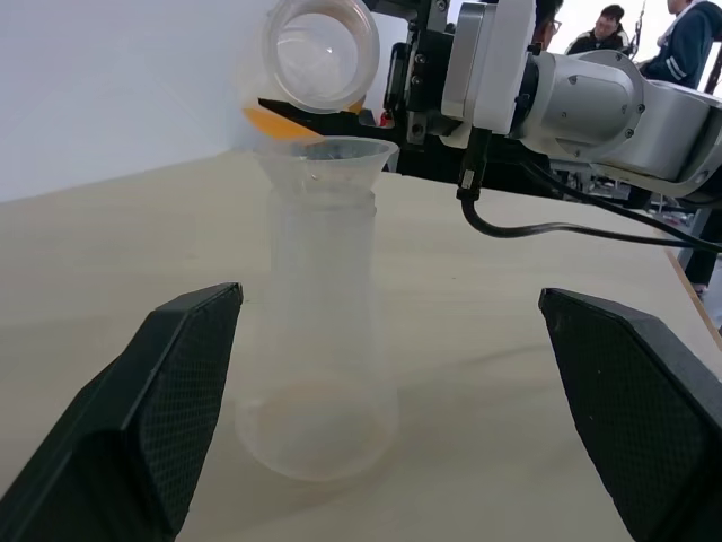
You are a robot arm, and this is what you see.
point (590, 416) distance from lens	80 millimetres
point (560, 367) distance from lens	95 millimetres
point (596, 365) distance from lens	79 millimetres
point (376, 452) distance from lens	222 millimetres
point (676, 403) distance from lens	61 millimetres
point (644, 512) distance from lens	67 millimetres
